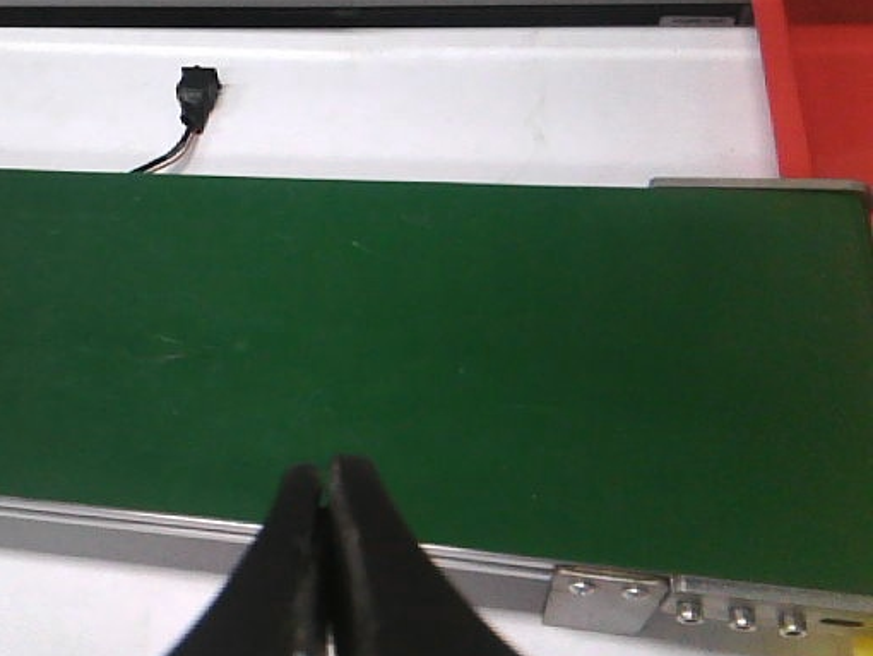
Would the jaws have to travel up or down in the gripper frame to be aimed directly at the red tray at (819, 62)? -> up
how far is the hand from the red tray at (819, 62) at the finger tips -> 0.437 m
